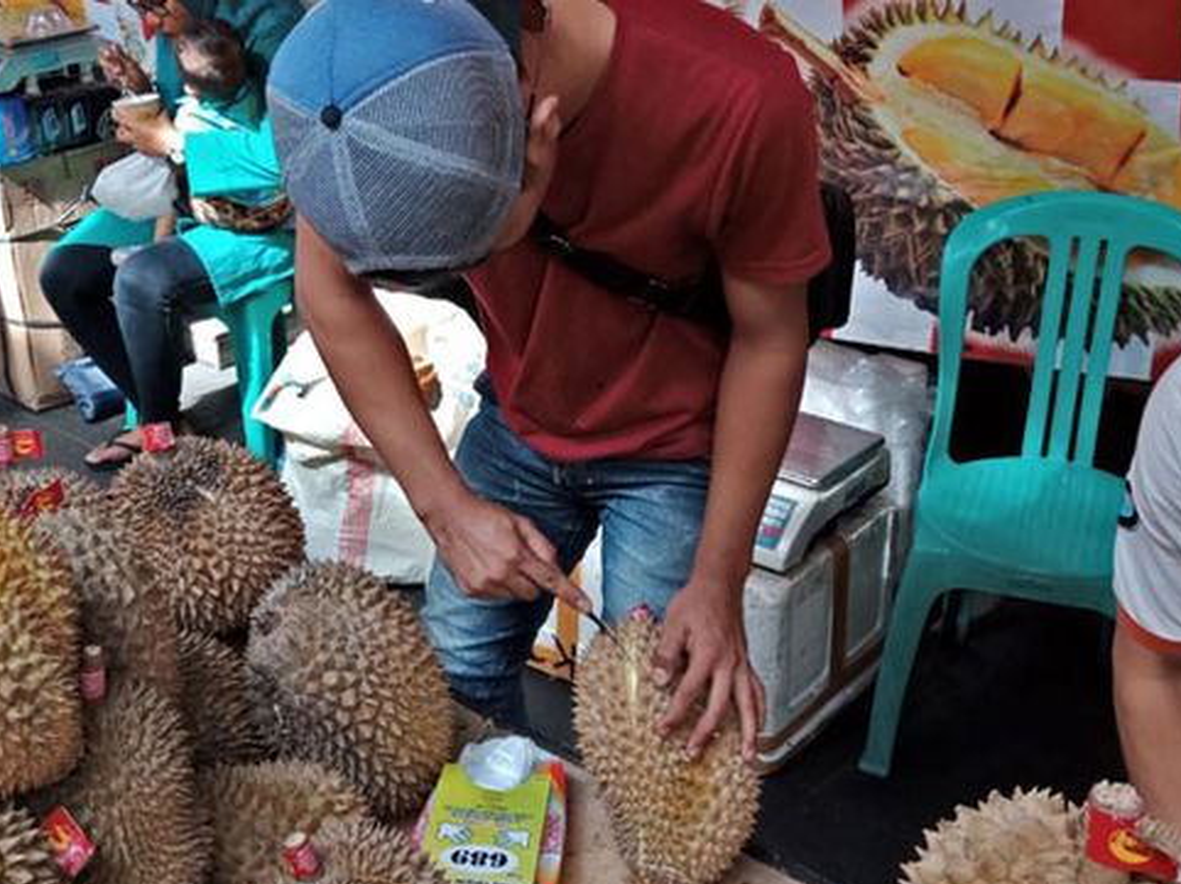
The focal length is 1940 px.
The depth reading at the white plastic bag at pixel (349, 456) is 2.88 metres.
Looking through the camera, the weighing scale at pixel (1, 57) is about 3.37 metres away.
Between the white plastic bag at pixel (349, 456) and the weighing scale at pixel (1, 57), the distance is 1.08 metres.
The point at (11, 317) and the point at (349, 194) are 2.22 metres apart.
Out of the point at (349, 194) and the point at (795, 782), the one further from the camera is the point at (795, 782).
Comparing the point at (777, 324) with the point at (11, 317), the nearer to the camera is the point at (777, 324).
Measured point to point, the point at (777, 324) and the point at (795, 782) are 0.91 metres apart.
